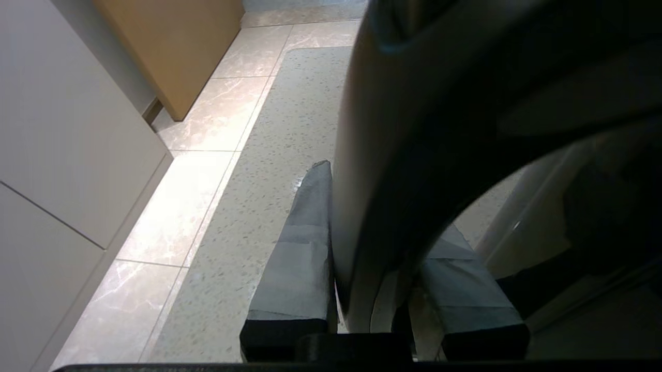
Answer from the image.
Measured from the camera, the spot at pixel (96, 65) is 1.254 m away.
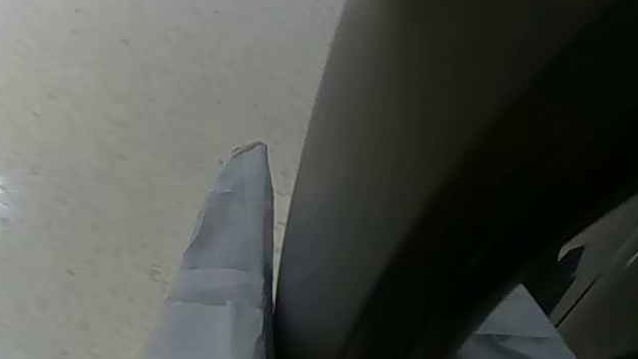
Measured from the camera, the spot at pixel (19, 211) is 0.295 m away.
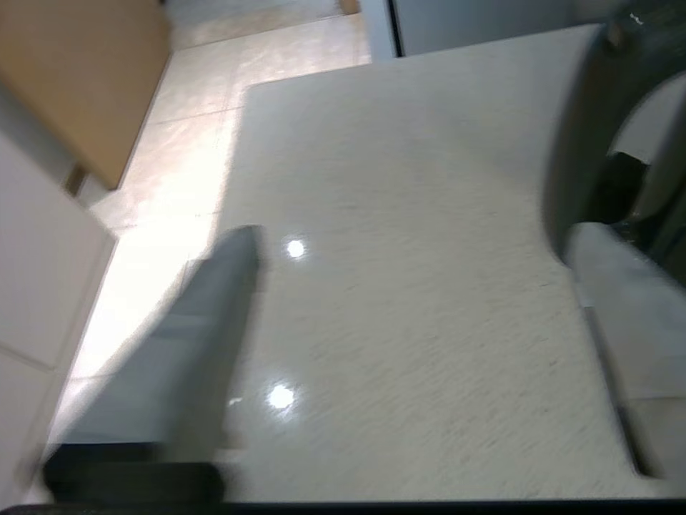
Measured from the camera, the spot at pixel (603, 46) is 0.167 m away.
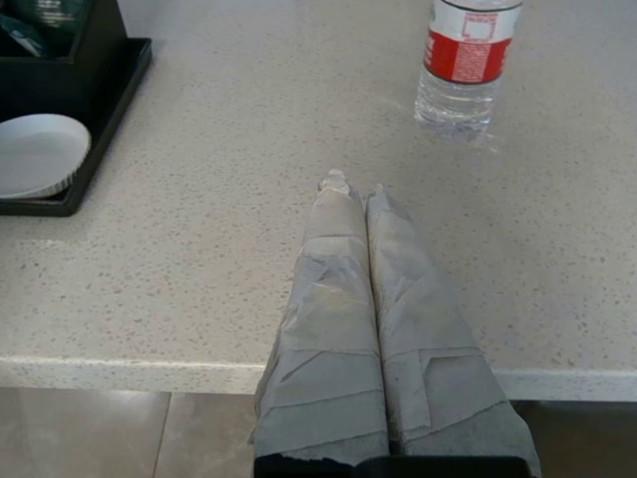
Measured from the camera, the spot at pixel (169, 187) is 0.383 m away.
